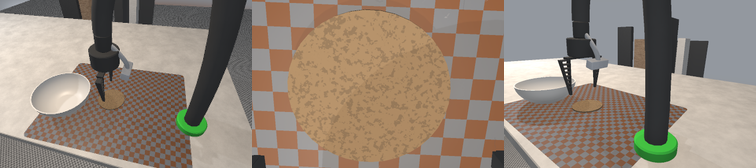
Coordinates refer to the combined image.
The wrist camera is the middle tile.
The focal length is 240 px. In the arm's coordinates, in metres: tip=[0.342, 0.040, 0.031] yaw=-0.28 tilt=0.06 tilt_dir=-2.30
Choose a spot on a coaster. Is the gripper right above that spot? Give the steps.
Coaster: pixel (369, 85)
Where the gripper would land: (379, 103)
Offset right in the picture ≈ -0.006 m
Offset up in the picture ≈ 0.012 m
Picture right, in the arm's axes = (cos(yaw), sin(yaw)) = (cos(-0.28), sin(-0.28)) = (0.961, -0.276)
Picture up, in the arm's axes = (-sin(yaw), cos(yaw)) = (0.276, 0.961)
Move = offset right × picture right + offset up × picture up = -0.006 × (0.961, -0.276) + 0.012 × (0.276, 0.961) = (-0.002, 0.013) m
Target = tip + move = (0.342, 0.040) + (-0.002, 0.013) = (0.340, 0.053) m
Length of the move = √((-0.002)² + 0.013²) = 0.013 m
Lined up (within 0.02 m)? 0.013 < 0.02, so yes
